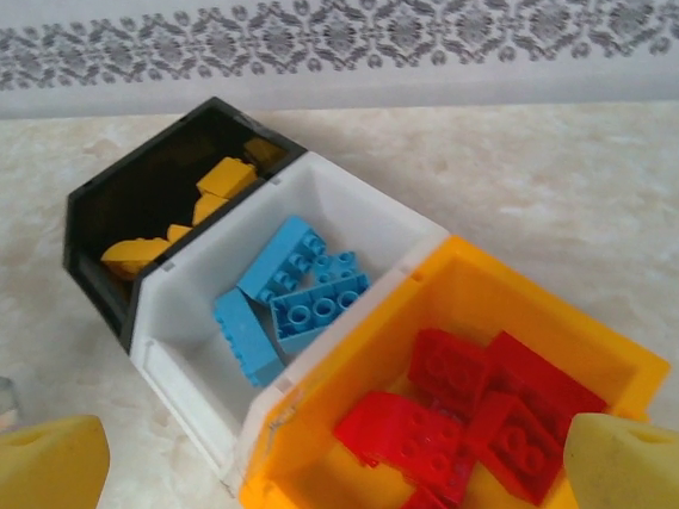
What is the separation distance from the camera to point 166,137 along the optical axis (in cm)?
36.9

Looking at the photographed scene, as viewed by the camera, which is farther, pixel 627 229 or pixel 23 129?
pixel 23 129

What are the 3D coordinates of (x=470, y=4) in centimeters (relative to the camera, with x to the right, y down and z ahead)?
(10.8, -20.7, 38.9)

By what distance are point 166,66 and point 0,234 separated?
9.33 inches

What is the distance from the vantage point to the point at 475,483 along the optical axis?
25.4cm

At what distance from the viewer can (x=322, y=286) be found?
29.8 cm

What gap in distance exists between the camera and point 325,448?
27.0 centimetres

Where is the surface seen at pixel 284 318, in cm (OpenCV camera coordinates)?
(-3.5, 4.1, 29.8)

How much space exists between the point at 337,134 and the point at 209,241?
0.688ft

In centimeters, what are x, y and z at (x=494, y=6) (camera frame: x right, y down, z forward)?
(12.7, -20.4, 38.7)

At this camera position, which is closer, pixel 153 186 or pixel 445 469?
pixel 445 469

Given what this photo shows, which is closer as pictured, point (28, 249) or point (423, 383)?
point (423, 383)

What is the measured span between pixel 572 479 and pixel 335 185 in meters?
0.239

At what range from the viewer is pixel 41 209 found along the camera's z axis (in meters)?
0.468

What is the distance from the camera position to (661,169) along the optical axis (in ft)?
1.199

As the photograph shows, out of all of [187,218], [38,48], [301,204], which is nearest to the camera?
[301,204]

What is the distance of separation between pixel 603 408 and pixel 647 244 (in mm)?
151

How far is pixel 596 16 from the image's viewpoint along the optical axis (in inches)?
14.88

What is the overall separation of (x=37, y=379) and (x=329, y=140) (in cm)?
31.8

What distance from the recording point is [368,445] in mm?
235

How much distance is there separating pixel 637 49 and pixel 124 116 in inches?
20.51

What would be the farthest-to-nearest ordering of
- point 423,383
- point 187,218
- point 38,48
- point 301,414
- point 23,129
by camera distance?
point 23,129, point 38,48, point 187,218, point 423,383, point 301,414

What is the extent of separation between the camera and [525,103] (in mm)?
443
